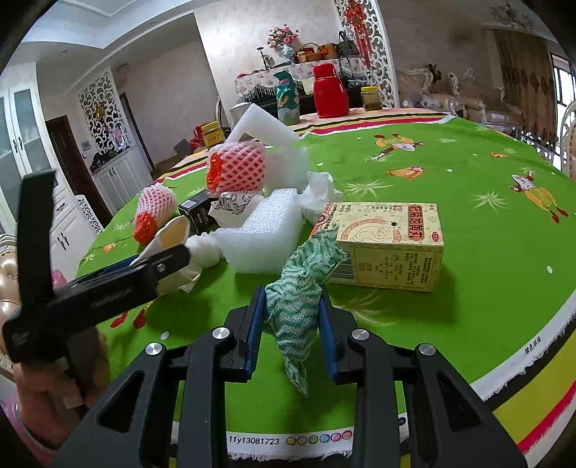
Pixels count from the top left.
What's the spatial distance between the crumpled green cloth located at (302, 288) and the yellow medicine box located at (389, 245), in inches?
2.6 in
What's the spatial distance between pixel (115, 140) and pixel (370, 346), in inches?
152.1 in
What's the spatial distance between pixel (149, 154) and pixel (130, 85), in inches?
59.5 in
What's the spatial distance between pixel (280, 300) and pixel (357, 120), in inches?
28.5 in
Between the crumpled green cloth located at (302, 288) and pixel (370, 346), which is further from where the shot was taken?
the crumpled green cloth located at (302, 288)
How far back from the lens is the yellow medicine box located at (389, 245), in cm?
13.5 cm
